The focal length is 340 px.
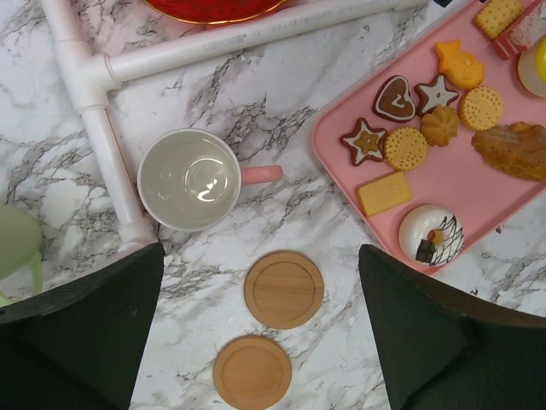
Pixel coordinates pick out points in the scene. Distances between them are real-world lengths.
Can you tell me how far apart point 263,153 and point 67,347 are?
30.5 cm

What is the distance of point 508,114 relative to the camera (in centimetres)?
37.6

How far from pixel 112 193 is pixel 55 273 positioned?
0.122 metres

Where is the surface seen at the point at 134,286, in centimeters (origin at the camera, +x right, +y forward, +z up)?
(-5.0, 11.8, -2.7)

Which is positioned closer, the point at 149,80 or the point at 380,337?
the point at 380,337

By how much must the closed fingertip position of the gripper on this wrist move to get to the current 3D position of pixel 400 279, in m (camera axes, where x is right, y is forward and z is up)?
(0.045, -0.048, -0.003)

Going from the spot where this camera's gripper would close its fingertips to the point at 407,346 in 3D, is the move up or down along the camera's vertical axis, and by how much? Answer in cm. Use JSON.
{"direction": "down", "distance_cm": 2.1}

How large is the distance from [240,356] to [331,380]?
0.114 m

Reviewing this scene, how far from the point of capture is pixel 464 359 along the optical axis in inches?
2.63

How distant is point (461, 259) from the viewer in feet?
1.285

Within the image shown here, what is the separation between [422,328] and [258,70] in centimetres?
33.4

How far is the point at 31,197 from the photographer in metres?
0.359

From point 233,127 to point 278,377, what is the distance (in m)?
0.289

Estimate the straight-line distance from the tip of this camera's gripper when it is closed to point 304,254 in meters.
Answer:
0.237

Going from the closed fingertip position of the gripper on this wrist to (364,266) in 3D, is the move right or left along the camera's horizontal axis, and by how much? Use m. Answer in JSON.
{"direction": "right", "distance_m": 0.044}

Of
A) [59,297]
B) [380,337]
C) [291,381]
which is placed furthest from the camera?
[291,381]

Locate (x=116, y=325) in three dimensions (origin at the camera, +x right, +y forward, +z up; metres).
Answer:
(-0.050, 0.105, -0.037)

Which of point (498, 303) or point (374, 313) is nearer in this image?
point (374, 313)

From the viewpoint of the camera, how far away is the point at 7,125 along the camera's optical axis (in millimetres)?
351

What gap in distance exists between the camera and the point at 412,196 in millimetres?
372

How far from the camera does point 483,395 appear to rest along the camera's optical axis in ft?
0.212

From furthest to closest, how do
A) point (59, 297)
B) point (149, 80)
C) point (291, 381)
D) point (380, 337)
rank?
point (291, 381)
point (149, 80)
point (380, 337)
point (59, 297)

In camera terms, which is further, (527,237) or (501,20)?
(527,237)

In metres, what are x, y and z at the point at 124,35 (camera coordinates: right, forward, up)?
(-0.161, 0.350, 0.184)

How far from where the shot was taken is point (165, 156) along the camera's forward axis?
28.5cm

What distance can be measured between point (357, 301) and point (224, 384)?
7.12 inches

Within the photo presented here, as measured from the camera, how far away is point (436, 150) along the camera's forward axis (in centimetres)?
37.6
